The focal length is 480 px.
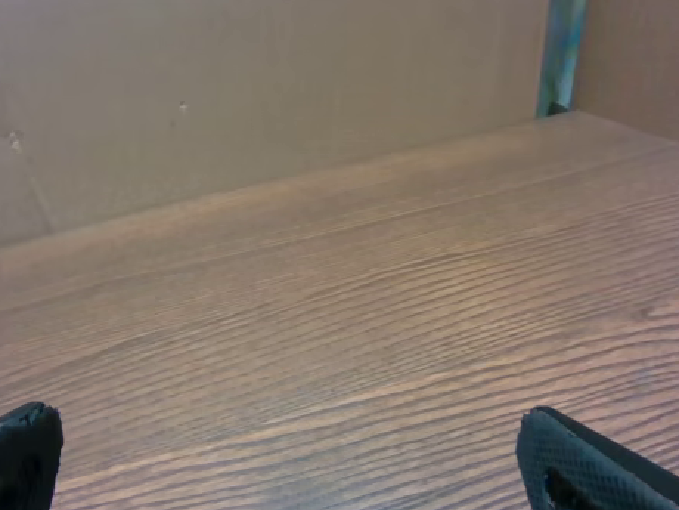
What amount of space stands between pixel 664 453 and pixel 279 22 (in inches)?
20.04

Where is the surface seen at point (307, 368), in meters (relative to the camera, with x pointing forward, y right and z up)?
(0.331, -0.023, -0.079)

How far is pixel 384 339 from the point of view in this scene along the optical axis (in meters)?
0.350

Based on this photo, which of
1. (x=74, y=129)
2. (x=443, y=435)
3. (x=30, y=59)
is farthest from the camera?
(x=74, y=129)

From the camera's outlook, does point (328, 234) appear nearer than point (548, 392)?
No

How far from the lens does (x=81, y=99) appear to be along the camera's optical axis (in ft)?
1.652

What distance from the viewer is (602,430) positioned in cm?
27.4

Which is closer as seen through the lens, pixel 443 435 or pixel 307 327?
pixel 443 435

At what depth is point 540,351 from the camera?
1.078 ft

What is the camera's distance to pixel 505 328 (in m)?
0.349

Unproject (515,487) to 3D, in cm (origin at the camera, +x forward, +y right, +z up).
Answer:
(25.1, 8.8, -11.7)

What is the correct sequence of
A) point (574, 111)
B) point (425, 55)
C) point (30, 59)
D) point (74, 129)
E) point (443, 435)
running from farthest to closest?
point (574, 111)
point (425, 55)
point (74, 129)
point (30, 59)
point (443, 435)

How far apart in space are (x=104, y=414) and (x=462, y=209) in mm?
376

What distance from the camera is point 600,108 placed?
2.190ft

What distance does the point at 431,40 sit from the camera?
0.598m

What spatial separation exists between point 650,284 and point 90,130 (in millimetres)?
559

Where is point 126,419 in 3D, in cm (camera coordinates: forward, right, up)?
(30.5, -14.1, -10.9)

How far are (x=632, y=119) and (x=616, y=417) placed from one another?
0.483m

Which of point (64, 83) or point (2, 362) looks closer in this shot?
point (2, 362)

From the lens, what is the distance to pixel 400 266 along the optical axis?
425mm

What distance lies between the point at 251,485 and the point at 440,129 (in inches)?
20.90

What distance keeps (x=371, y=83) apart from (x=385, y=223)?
211 millimetres

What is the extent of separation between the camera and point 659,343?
326 millimetres
